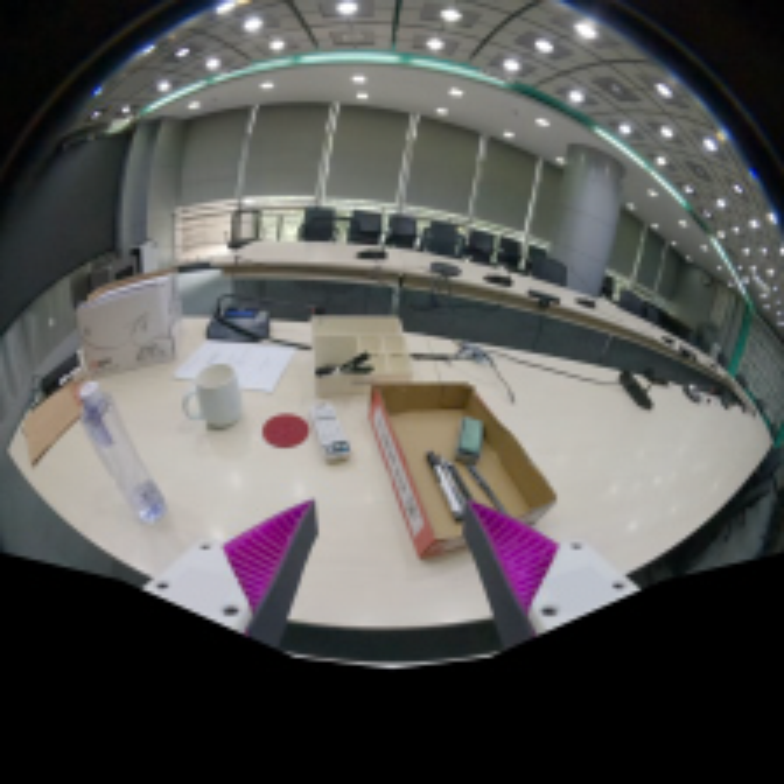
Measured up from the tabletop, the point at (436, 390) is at 5 centimetres.
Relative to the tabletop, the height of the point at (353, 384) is 3 centimetres.
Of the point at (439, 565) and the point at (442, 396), the point at (442, 396) is higher.
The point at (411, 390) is 6 centimetres above the tabletop.
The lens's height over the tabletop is 41 centimetres.
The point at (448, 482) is 2 centimetres above the tabletop.
